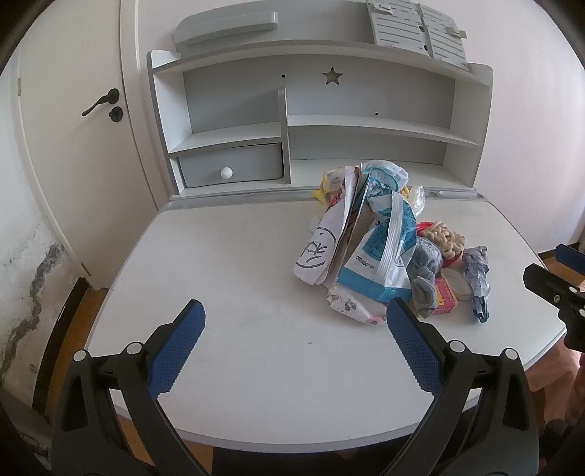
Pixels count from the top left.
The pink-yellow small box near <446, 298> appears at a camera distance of 20 cm.
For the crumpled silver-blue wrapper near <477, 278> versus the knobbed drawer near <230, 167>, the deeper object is the knobbed drawer.
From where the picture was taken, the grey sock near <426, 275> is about 21 cm away.
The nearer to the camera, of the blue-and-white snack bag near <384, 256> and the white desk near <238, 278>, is the blue-and-white snack bag.
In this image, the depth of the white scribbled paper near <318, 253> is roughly 25 cm.
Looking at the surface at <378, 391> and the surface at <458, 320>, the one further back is the surface at <458, 320>.
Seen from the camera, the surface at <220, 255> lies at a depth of 30 cm.
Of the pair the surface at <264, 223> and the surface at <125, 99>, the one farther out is the surface at <125, 99>.
